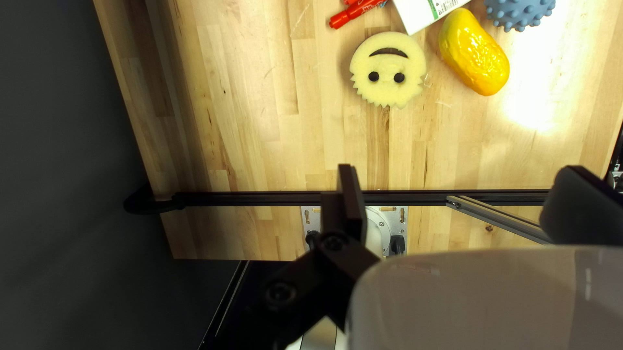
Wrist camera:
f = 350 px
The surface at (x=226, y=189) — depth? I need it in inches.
24.8 inches
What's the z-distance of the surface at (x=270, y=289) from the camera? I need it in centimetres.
9.3 centimetres
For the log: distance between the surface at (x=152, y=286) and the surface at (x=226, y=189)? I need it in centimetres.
26.2 centimetres
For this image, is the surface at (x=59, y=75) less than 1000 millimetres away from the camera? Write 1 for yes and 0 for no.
1
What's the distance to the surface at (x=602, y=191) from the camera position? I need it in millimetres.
121 millimetres
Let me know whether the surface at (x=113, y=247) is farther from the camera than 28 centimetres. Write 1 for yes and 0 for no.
1
